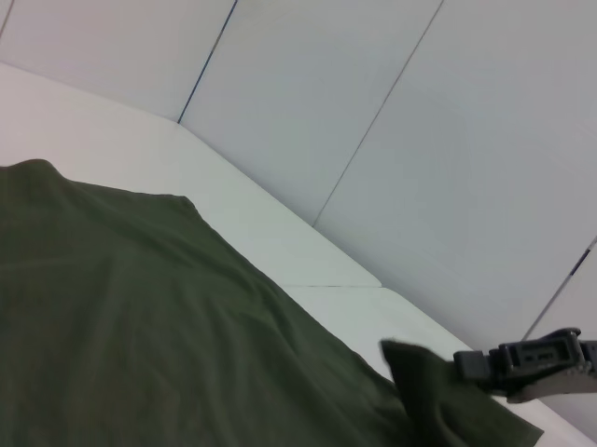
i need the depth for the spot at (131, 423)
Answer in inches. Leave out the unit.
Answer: 12.8
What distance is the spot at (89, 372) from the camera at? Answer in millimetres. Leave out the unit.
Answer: 343
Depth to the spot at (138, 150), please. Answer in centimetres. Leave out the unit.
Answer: 85.2
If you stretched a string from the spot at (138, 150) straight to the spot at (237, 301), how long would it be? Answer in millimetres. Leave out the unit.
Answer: 404
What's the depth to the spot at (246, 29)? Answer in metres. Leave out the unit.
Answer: 1.115
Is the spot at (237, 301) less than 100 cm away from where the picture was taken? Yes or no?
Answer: Yes.
